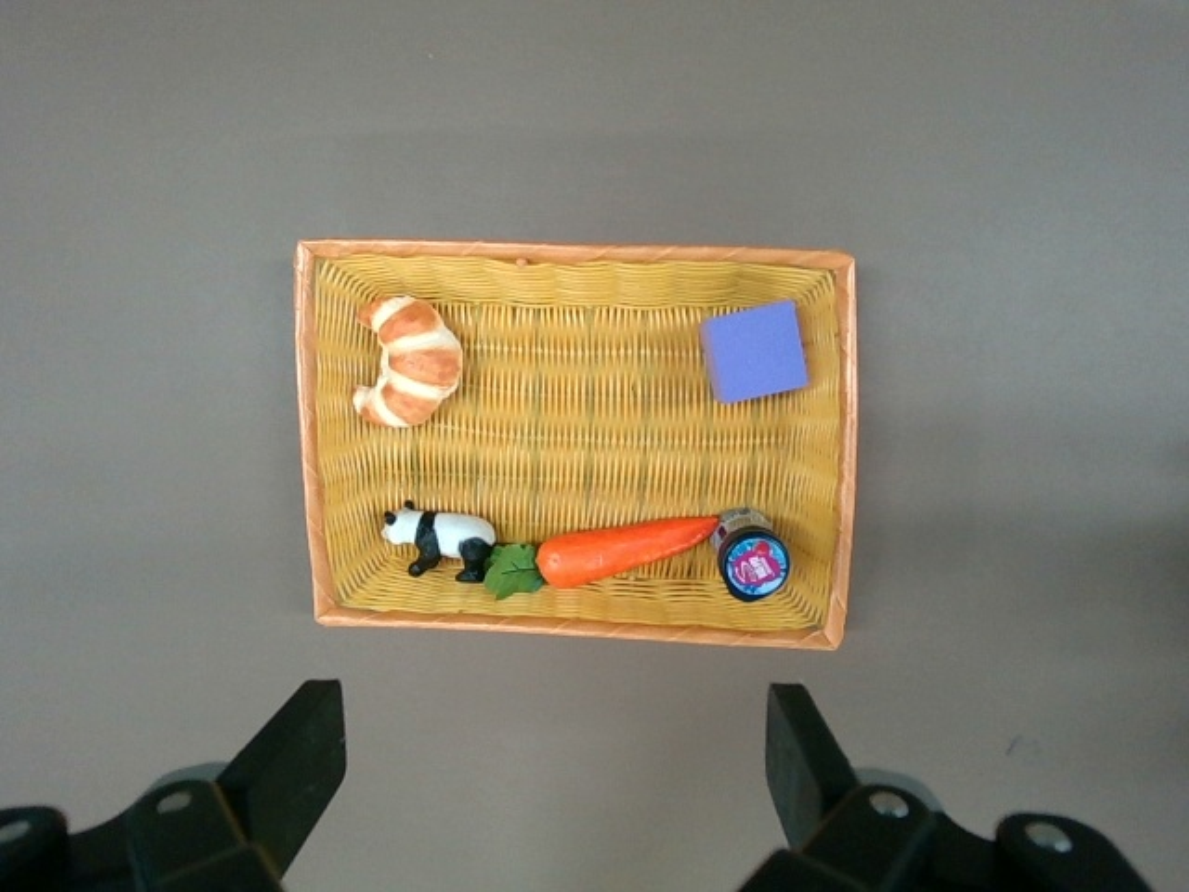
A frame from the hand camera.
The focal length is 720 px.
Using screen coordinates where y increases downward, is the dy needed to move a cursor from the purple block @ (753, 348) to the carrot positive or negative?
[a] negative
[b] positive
b

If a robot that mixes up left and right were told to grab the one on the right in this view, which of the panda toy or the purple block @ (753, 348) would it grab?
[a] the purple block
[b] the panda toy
b

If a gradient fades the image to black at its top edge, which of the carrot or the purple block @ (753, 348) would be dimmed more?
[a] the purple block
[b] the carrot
a

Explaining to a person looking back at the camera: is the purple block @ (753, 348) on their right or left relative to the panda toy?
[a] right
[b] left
b

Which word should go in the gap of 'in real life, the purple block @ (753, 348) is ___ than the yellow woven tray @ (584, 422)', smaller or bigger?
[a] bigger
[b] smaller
b

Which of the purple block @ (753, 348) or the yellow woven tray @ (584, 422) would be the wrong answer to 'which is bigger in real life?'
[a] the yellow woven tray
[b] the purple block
b

